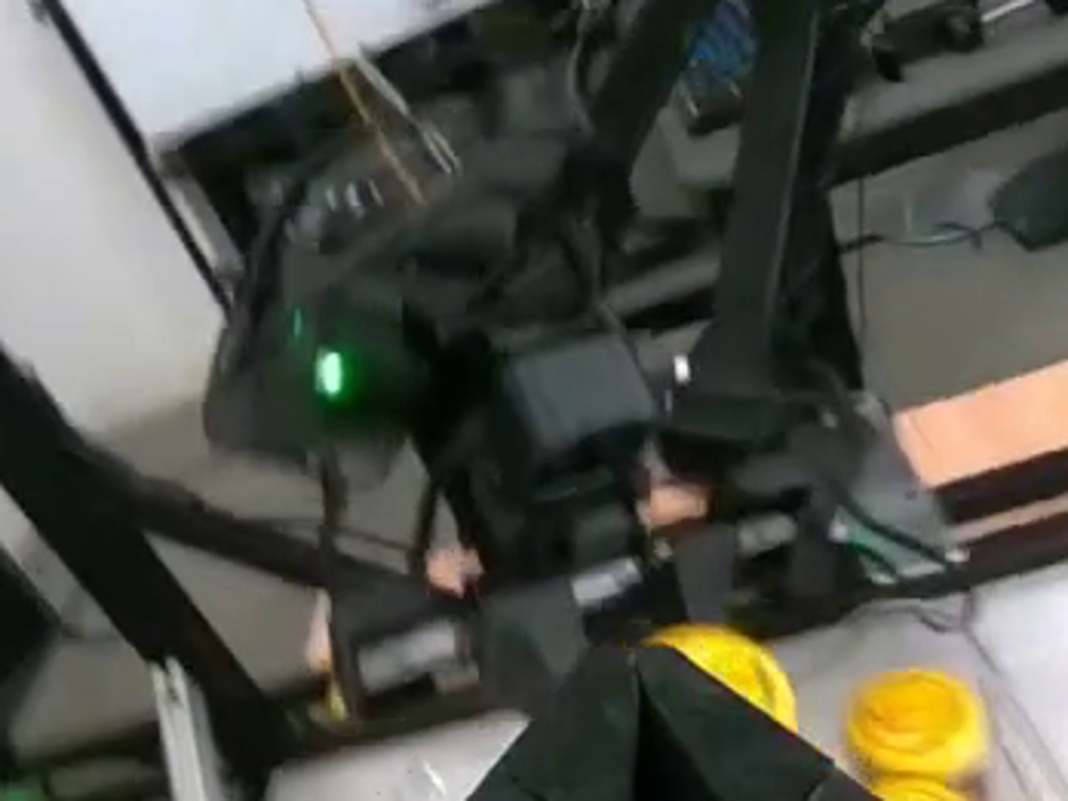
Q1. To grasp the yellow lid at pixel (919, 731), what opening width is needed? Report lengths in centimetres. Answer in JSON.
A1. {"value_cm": 4.8}

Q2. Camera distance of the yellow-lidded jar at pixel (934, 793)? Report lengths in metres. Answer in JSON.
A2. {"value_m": 0.356}

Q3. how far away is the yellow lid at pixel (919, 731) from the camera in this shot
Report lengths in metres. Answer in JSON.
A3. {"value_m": 0.372}

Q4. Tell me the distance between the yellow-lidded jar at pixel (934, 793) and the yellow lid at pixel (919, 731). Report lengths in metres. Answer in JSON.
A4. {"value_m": 0.024}

